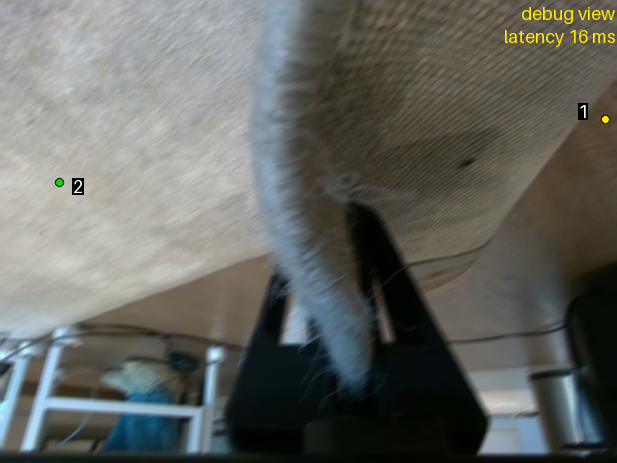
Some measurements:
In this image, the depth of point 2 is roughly 39.1 centimeters.
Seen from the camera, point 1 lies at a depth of 33.6 centimeters.
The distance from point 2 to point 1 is 48.3 centimeters.
